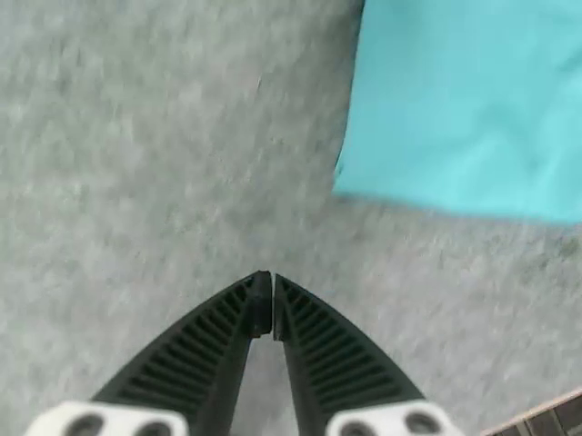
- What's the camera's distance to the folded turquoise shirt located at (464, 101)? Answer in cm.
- 23 centimeters
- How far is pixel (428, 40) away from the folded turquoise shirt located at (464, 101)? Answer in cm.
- 4 centimeters
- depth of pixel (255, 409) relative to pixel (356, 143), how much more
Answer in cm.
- 5 centimeters
